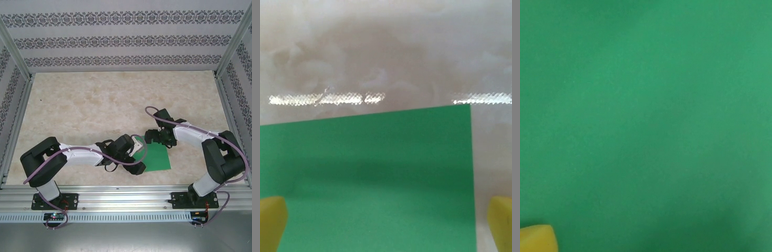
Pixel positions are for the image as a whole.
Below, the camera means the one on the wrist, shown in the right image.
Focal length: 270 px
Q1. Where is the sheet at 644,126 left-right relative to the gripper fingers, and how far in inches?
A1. 0.8 inches left

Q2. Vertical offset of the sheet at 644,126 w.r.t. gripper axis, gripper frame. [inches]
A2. 1.1 inches up

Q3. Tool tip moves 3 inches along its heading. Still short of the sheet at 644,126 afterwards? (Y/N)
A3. N

